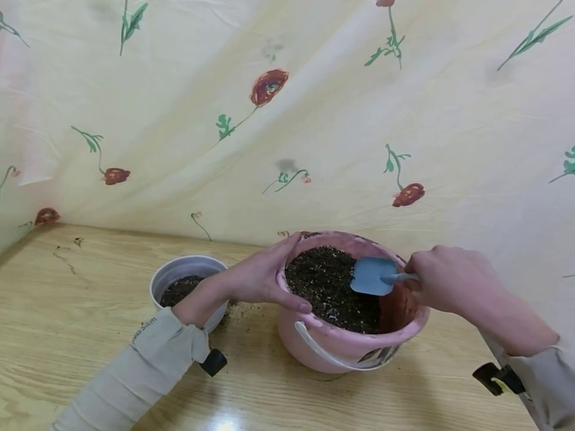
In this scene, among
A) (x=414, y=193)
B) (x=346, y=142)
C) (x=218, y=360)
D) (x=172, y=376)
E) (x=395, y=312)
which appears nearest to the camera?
(x=172, y=376)

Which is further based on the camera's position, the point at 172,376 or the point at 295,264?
the point at 295,264

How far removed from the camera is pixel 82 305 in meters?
0.498

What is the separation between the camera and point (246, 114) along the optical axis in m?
0.494

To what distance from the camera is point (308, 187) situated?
23.65 inches

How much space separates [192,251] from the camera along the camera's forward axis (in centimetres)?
66.7

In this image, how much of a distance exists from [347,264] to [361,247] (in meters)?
0.040

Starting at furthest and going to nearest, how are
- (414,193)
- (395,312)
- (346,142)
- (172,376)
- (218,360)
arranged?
(414,193) → (346,142) → (395,312) → (218,360) → (172,376)

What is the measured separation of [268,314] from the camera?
54.8cm

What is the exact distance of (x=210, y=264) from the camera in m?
0.503

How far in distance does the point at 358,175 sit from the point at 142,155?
17.36 inches

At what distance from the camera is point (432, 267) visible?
1.102 feet

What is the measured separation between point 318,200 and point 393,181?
0.153 metres

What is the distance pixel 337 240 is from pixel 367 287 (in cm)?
9.6

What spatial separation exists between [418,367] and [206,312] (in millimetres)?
398

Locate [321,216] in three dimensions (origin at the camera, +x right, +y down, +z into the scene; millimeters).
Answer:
(77, 1, 653)

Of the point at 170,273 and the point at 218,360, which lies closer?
the point at 218,360

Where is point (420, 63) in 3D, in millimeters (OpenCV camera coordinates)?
(200, -256, 449)

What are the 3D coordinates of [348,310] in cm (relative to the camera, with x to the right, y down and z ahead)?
(10.2, 17.8, 48.9)

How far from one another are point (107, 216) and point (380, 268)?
61.8cm

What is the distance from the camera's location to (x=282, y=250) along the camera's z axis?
412mm

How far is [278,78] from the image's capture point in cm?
46.0

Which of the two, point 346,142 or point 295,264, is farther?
point 346,142
